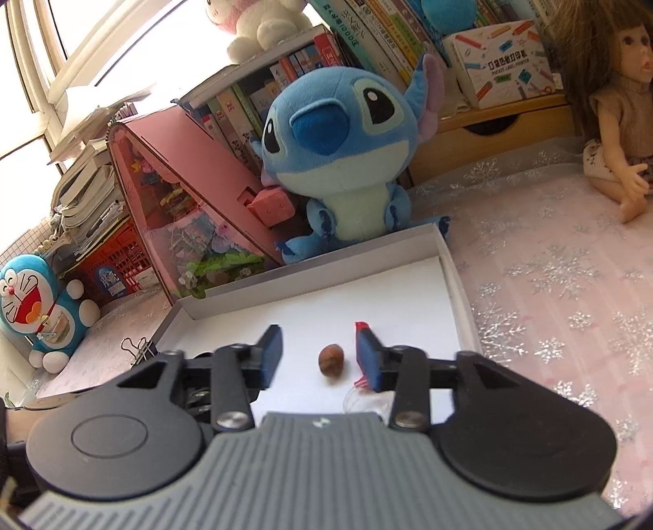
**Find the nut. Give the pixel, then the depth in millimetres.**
(331,358), 196 millimetres

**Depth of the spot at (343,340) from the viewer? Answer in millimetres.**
221

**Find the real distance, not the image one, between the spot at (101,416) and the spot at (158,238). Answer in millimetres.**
313

